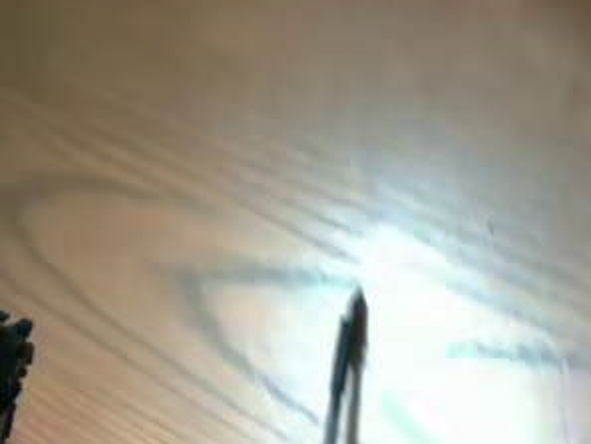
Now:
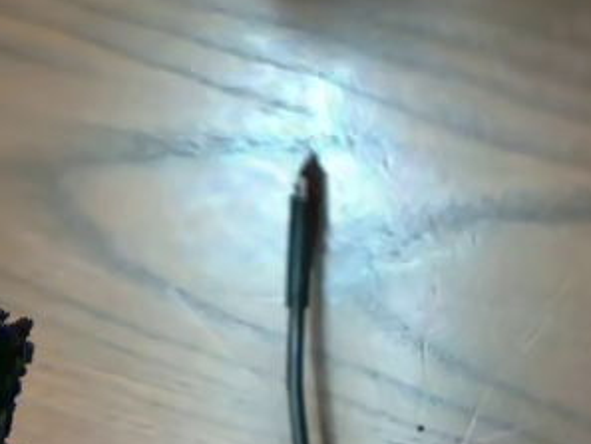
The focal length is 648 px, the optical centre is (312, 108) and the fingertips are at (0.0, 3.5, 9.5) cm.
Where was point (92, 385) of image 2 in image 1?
out of view
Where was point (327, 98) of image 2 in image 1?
[375, 256]
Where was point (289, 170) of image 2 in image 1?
[343, 299]
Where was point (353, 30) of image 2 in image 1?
[394, 216]
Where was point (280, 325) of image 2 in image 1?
[328, 415]
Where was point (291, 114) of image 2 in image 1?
[350, 263]
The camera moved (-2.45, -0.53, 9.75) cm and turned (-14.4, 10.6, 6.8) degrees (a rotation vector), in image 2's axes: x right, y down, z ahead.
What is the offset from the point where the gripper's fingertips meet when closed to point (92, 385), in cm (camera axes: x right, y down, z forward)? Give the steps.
Match in image 1: out of view, so can't triangulate
Depth by eye ≈ 21.1 cm
Right of the camera = (x − centre x) × depth / focal length = (92 − 312) × 21.1 / 648 = -7.2 cm
Down from the camera = (y − centre y) × depth / focal length = (385 − 108) × 21.1 / 648 = 9.0 cm
From the fingertips = (right, down, depth) − fingertips = (-7.2, 9.0, 21.1) − (0.0, 3.5, 9.5) = (-7.2, 5.5, 11.6) cm
Would closing now pinch that exact spot? no
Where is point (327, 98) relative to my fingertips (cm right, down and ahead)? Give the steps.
Match in image 1: (375, 256)
Lens distortion: small
With the camera's turn undone = (375, 256) rotated by (14.4, -10.6, -6.8) degrees = (261, 89)
Shift in x = 261 − 327 = -66 px
Pixels from centre = 261 − 312 = -51 px
Depth = (focal length × move right − pixels from centre × move ahead) / shift = (648 × (-2.45) − (-51) × 9.75) / (-66) = (-1587.6 − (-497.25)) / (-66) = -1090.35 / (-66) = 16.5 cm
Right of the camera = (x − centre x) × depth / focal length = (327 − 312) × 16.5 / 648 = 0.4 cm
Down from the camera = (y − centre y) × depth / focal length = (98 − 108) × 16.5 / 648 = -0.3 cm
From the fingertips = (right, down, depth) − fingertips = (0.4, -0.3, 16.5) − (0.0, 3.5, 9.5) = (0.4, -3.8, 7.0) cm
Would closing now pinch that exact spot? no
